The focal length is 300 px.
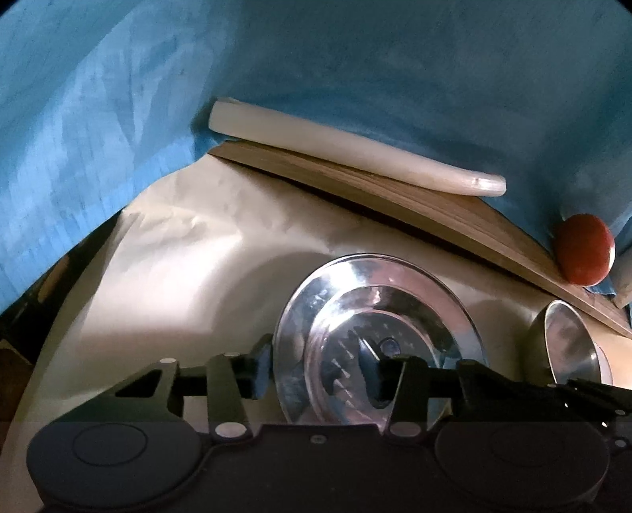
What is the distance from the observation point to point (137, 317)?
5.02 inches

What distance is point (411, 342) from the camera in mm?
182

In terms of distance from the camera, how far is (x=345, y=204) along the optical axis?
23.1cm

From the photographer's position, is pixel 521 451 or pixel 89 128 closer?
pixel 521 451

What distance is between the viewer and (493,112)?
18.0 centimetres

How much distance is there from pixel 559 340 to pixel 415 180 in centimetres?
21.1

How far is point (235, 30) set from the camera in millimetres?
117

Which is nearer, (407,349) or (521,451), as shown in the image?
(521,451)

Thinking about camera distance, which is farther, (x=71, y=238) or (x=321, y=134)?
(x=321, y=134)

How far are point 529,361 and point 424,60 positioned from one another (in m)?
0.25

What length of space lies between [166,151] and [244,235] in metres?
0.08

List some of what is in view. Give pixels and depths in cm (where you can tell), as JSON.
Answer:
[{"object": "bowl", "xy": [570, 349]}, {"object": "plate", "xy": [355, 277], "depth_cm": 18.4}]

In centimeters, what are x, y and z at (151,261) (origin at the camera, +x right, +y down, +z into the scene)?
(-8.9, 0.2, 14.4)

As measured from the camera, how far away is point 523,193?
0.23 metres

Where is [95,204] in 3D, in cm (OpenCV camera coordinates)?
(-10.6, -2.7, 11.3)

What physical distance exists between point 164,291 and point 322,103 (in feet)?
0.48

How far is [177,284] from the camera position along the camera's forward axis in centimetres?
15.6

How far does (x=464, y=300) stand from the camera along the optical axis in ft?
0.77
